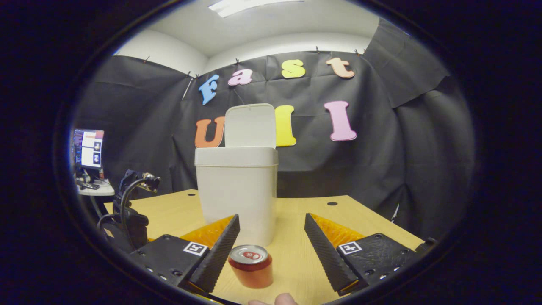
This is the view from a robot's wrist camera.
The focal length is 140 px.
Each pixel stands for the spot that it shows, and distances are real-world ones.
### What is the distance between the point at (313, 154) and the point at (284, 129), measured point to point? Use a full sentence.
Taking depth into account, the point at (313, 154) and the point at (284, 129) are 248 mm apart.

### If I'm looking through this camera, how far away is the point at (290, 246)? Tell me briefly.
The camera depth at the point at (290, 246) is 296 mm.

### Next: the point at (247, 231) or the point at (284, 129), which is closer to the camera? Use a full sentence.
From the camera's viewpoint, the closer of the point at (247, 231) and the point at (284, 129) is the point at (247, 231).

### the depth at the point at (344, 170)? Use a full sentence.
The point at (344, 170) appears at a camera distance of 713 mm.

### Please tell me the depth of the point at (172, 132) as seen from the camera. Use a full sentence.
The estimated depth of the point at (172, 132) from the camera is 1001 mm.

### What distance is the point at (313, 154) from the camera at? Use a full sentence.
The range from the camera to the point at (313, 154) is 757 mm.

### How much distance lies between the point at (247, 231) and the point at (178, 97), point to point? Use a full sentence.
Measured in 3D, the distance from the point at (247, 231) to the point at (178, 97) is 1530 mm.

